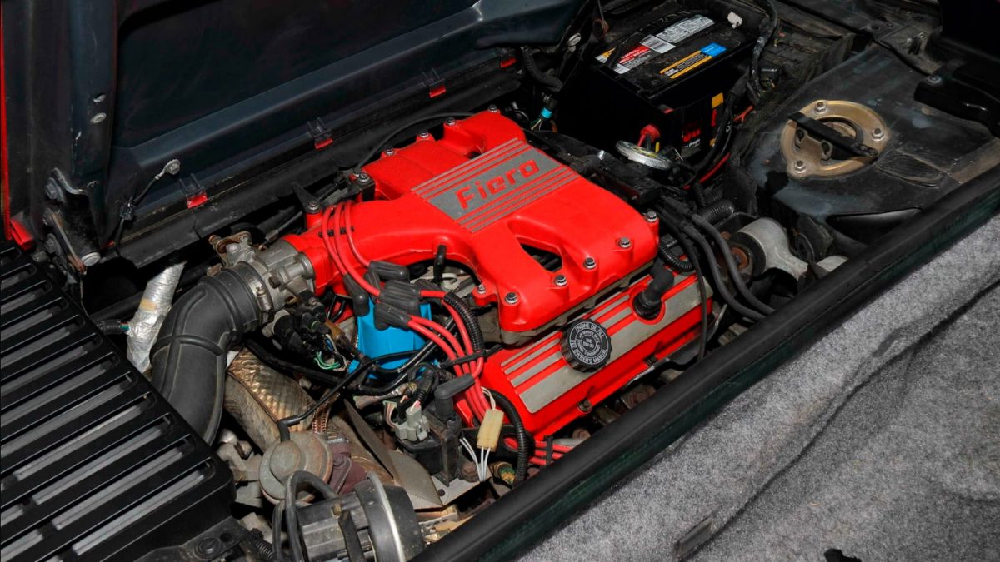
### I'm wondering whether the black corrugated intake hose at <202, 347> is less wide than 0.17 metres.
Yes.

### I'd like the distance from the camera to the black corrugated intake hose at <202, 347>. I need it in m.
1.81

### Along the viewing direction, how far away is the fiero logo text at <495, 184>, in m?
1.92

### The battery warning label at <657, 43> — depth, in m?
2.22

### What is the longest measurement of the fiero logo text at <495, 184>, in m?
0.11

